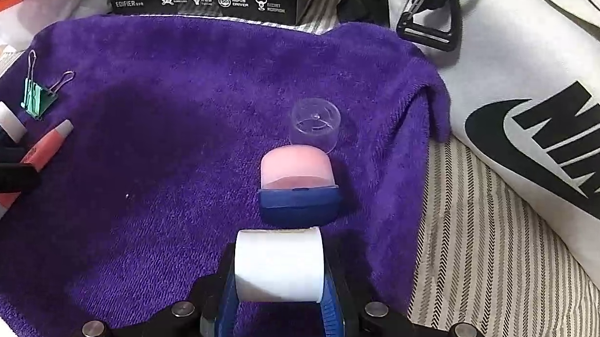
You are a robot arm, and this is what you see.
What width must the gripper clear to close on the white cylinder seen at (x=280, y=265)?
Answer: approximately 0.031m
